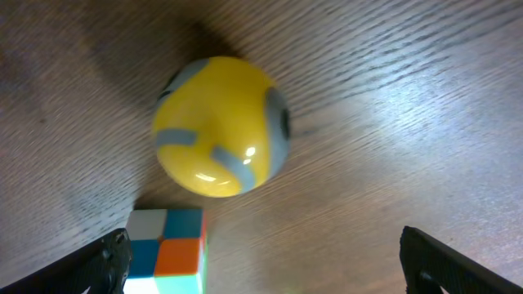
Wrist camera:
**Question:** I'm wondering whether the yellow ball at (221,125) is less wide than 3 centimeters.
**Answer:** No

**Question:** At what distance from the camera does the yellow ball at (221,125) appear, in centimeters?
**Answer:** Maybe 8.7 centimeters.

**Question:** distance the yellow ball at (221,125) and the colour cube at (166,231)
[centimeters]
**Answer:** I get 11.6 centimeters.

